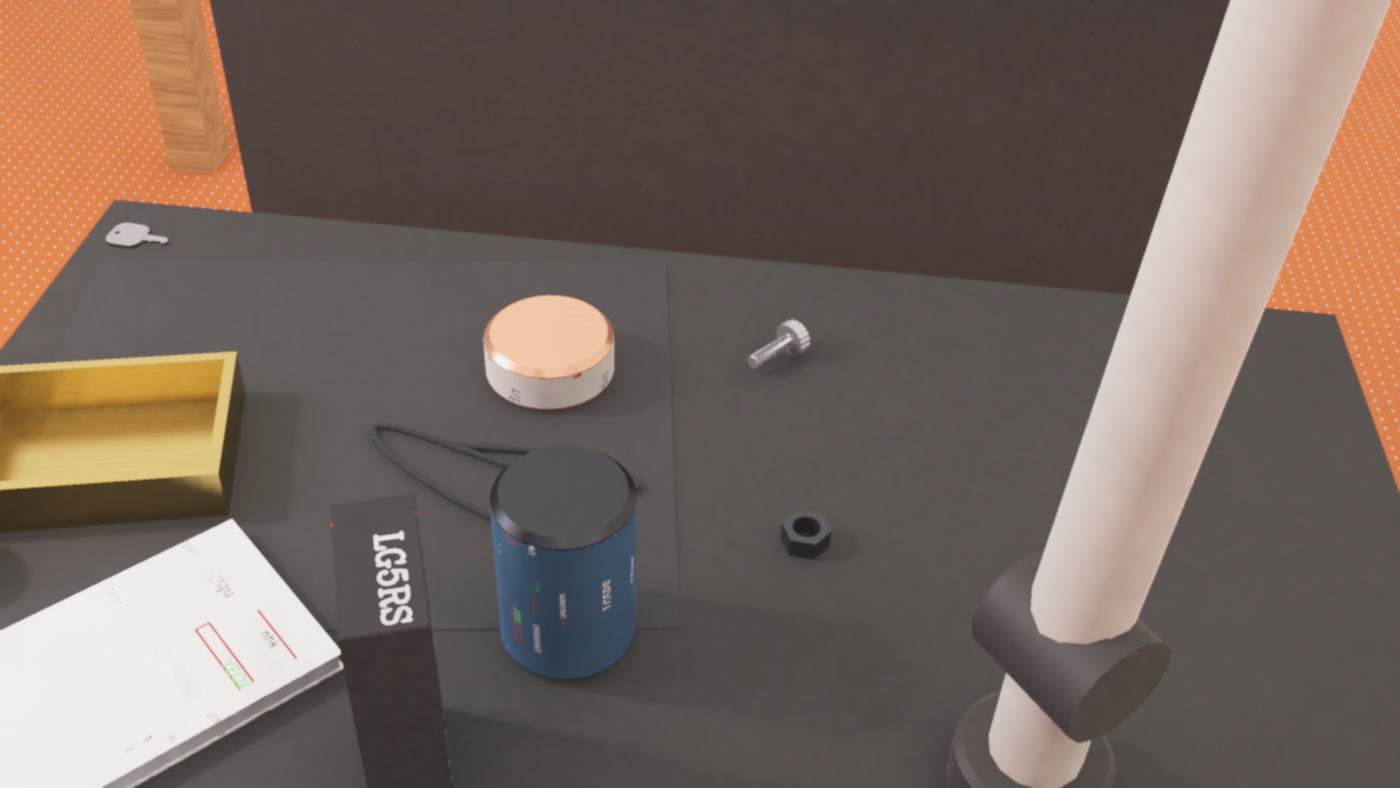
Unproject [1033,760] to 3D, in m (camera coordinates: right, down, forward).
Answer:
(0.158, 0.173, 0.685)

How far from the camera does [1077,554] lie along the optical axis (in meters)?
0.60

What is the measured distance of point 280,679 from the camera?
0.76 m

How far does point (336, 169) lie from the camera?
137.2 cm

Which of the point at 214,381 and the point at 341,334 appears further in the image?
the point at 341,334

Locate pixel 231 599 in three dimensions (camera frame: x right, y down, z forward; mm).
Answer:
(-257, 113, 796)

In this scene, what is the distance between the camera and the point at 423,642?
0.61 meters

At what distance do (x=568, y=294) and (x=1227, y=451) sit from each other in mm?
459

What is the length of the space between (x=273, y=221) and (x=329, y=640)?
16.92 inches

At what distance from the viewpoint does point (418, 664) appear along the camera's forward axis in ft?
2.02

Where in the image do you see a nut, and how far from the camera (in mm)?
(805, 525), 864 mm

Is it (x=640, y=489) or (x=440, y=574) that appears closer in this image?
(x=440, y=574)

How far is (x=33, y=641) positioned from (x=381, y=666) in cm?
27.2

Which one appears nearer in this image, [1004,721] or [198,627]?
[1004,721]

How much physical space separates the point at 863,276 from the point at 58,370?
0.55 metres

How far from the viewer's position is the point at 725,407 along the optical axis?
95.2cm

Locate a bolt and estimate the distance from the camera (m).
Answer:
(785, 342), 0.981 m

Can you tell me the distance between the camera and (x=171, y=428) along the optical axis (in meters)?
0.91

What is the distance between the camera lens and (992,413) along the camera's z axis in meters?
0.96
